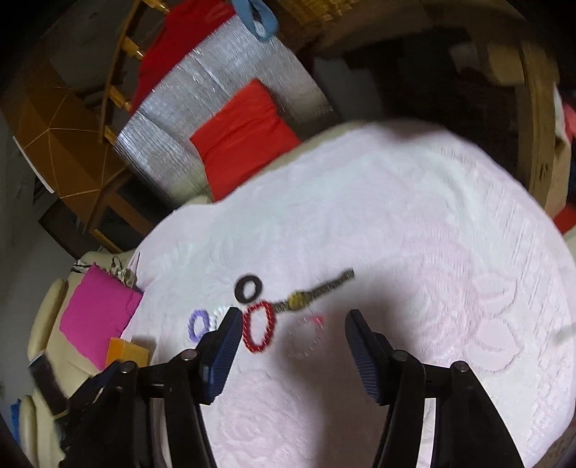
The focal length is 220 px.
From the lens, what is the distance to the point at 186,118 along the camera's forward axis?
799 millimetres

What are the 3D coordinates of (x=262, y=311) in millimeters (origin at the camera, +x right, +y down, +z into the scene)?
(-36, 72, 268)

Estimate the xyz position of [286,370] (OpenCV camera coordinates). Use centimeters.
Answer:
(-0.5, 11.6, 19.9)

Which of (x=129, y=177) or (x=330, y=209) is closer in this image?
(x=330, y=209)

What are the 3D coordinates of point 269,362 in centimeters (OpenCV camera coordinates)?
(-2.3, 11.6, 21.5)

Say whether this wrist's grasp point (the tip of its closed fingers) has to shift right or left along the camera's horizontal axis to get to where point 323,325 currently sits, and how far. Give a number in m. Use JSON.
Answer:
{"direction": "right", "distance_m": 0.030}

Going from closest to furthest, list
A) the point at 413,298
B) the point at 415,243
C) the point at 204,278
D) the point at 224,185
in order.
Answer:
the point at 413,298 < the point at 415,243 < the point at 204,278 < the point at 224,185

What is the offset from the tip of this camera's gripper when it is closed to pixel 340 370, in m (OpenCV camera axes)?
(0.042, 0.065, 0.041)

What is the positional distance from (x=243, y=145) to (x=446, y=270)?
0.781 m

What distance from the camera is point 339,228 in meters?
0.277

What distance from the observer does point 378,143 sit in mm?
341

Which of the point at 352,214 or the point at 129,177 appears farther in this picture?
the point at 129,177

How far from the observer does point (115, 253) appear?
107.6 centimetres

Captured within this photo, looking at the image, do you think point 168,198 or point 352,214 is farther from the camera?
point 168,198

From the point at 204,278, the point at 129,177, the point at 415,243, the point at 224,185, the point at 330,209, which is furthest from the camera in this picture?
the point at 129,177

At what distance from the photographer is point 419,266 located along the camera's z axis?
0.601ft

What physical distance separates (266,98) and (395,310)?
873 millimetres

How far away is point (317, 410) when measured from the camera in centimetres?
15.6

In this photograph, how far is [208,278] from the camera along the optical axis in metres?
0.398

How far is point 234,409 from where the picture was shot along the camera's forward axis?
7.71 inches

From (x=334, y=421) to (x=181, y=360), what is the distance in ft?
0.473

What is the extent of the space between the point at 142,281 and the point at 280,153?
743 millimetres

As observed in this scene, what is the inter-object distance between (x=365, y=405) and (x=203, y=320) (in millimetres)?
270

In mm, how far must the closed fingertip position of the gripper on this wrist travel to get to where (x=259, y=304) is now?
158

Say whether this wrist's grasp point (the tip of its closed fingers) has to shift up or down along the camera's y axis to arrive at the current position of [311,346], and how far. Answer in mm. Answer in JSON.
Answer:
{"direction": "down", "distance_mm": 54}

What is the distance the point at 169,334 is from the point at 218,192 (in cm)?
60.4

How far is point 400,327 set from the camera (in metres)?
0.163
